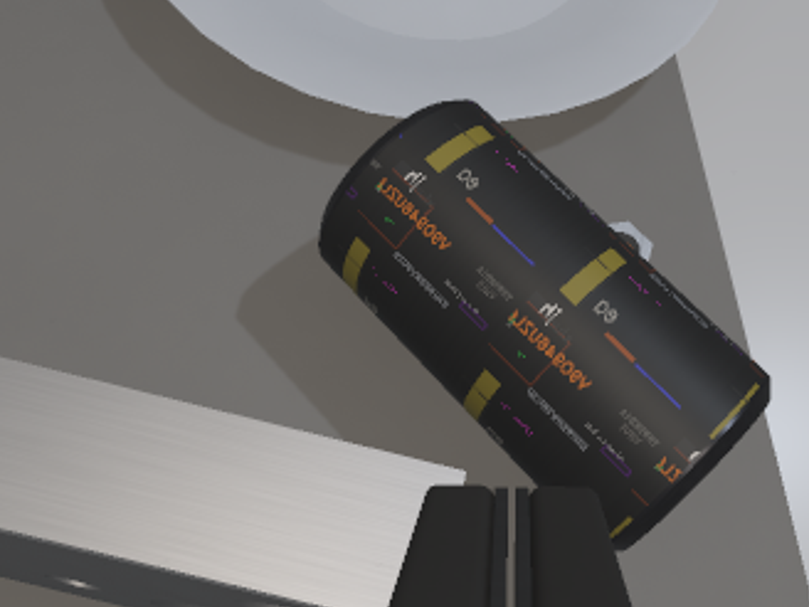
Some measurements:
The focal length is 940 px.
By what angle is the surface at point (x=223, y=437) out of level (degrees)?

0 degrees

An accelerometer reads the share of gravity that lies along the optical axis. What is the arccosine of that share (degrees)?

24 degrees

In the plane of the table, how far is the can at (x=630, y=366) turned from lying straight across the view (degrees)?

48 degrees

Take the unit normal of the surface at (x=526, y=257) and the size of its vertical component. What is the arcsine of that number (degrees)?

82 degrees

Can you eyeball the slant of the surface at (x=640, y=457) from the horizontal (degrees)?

36 degrees

